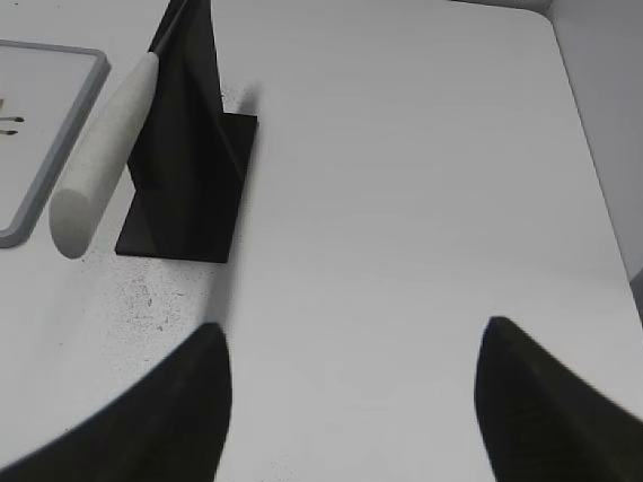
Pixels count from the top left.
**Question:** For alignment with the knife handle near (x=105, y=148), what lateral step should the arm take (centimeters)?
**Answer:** left by 11 centimeters

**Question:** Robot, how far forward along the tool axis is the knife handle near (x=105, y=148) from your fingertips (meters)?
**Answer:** 0.15 meters

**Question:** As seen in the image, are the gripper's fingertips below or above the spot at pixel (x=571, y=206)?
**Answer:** below

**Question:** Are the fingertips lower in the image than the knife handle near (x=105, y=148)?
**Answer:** yes

